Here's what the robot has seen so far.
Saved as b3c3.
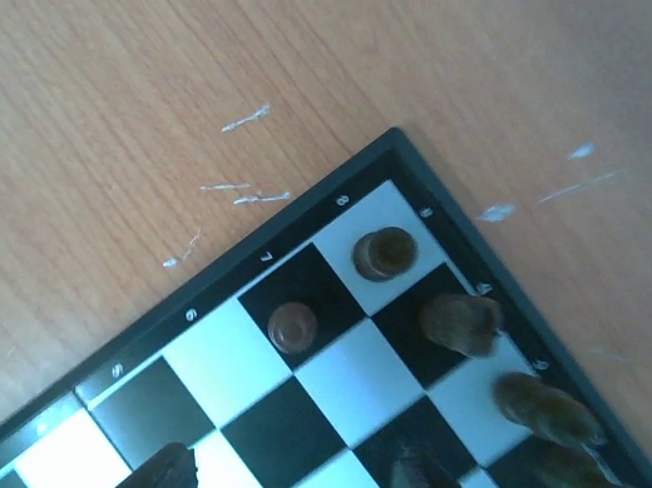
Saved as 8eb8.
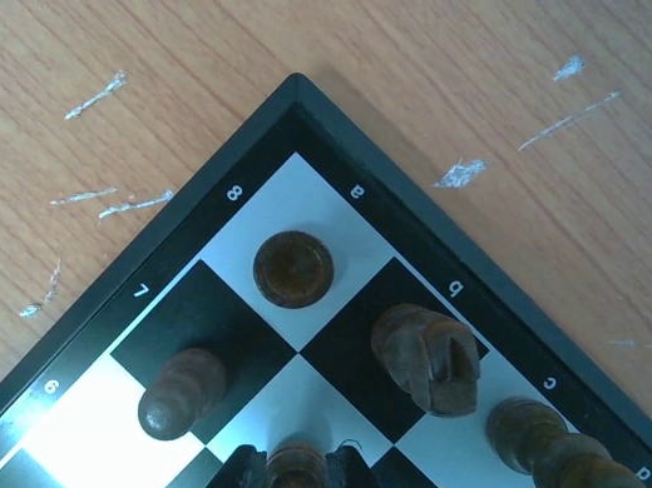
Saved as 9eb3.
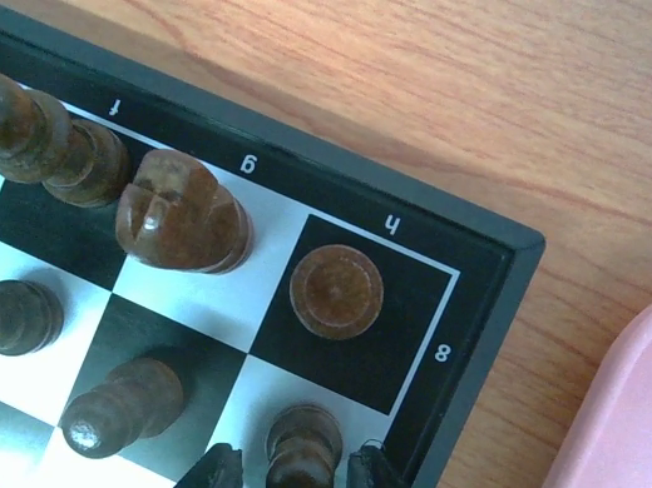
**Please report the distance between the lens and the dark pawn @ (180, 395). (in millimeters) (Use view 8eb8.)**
91 millimetres

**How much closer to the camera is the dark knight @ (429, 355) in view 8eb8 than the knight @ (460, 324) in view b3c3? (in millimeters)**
52 millimetres

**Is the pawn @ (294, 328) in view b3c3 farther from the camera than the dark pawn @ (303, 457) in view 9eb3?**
Yes

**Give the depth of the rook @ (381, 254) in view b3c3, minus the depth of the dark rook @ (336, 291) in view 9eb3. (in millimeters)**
62 millimetres

